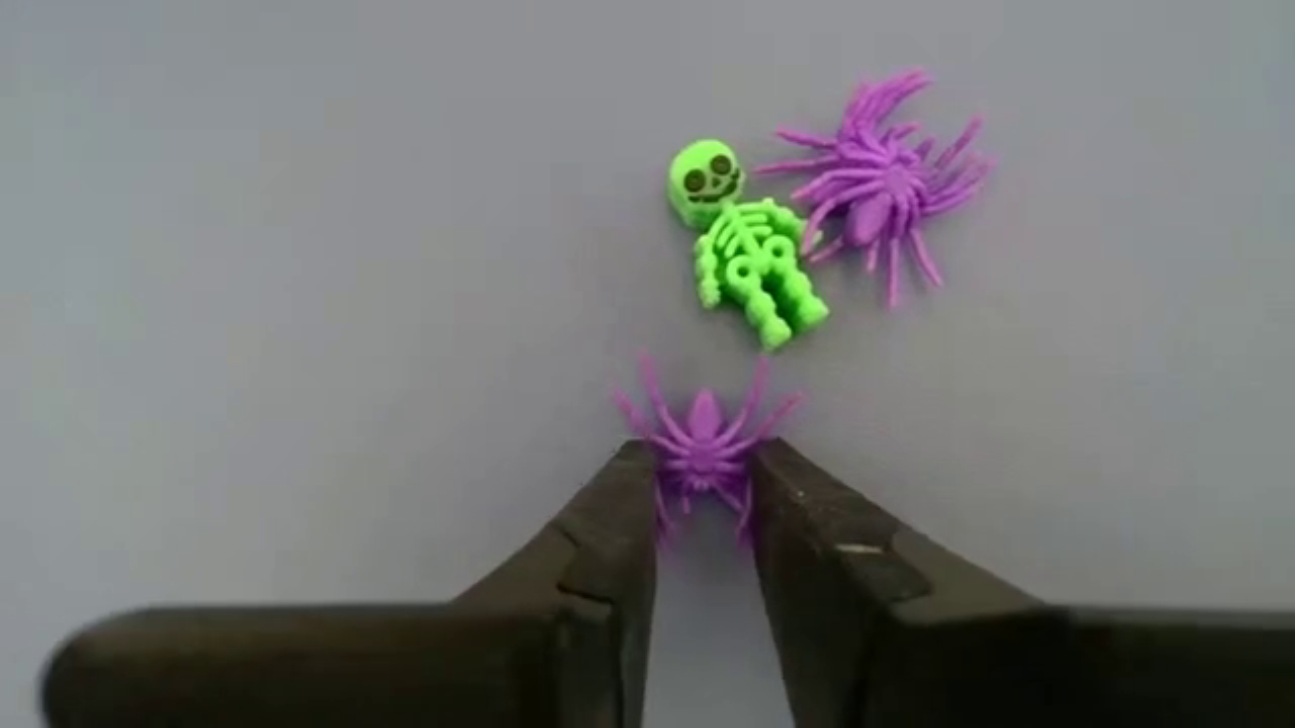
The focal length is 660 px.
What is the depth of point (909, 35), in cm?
11.2
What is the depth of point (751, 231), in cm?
10.2
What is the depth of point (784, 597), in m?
0.09
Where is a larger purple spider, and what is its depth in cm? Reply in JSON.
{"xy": [881, 183], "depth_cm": 10.3}
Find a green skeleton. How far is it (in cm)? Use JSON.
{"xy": [747, 241], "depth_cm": 10.2}
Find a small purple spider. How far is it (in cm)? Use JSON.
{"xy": [705, 429], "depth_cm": 10.7}
